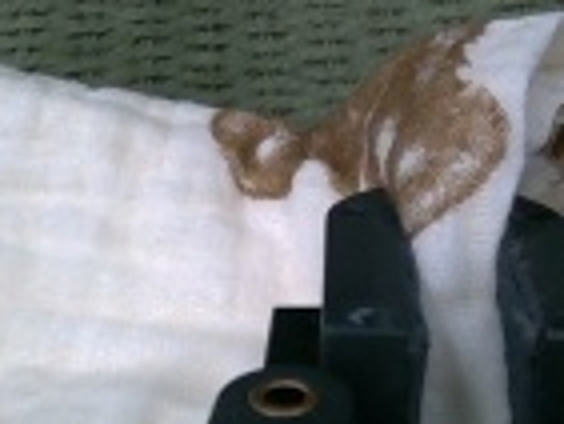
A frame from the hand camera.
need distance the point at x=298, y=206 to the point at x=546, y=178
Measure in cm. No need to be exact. 3
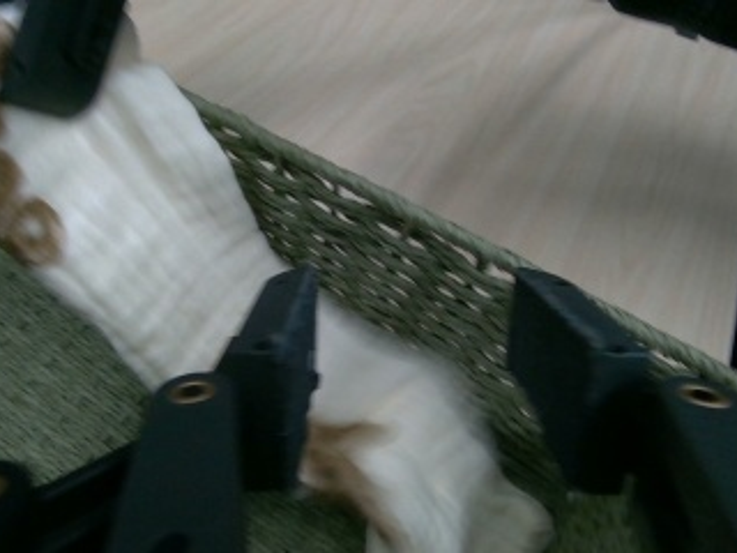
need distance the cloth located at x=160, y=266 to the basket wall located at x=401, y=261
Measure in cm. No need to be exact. 8
